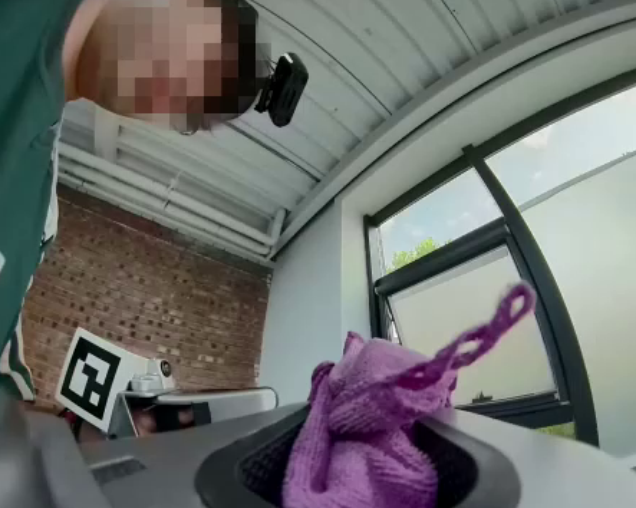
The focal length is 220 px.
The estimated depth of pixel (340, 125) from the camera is 1.52 m.
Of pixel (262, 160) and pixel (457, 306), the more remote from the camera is pixel (262, 160).
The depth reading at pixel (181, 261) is 1.92 m.
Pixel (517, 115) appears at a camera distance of 0.91 m.
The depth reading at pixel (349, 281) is 1.28 m.
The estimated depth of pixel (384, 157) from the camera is 1.45 m.
